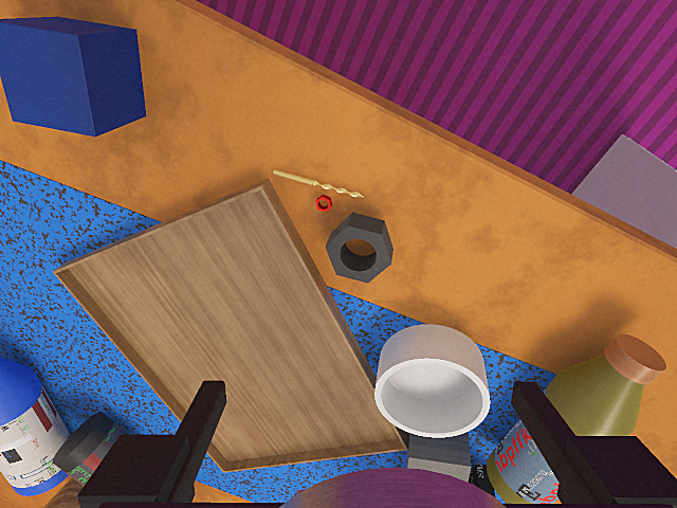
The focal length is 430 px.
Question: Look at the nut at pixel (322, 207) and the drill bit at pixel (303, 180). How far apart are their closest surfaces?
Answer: roughly 0.5 cm

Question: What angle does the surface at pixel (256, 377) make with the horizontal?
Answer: roughly 0 degrees

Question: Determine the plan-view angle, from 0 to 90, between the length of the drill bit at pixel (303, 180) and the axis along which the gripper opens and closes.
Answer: roughly 12 degrees

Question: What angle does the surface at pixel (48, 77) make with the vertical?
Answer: roughly 90 degrees

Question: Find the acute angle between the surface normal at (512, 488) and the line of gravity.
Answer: roughly 38 degrees

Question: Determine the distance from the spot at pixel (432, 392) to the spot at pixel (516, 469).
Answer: roughly 8.0 cm

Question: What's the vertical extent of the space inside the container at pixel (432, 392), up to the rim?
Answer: roughly 2.9 cm

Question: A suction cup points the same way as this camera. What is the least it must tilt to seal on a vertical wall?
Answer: roughly 58 degrees

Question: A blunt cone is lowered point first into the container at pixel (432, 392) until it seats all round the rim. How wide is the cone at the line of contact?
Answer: roughly 7.2 cm

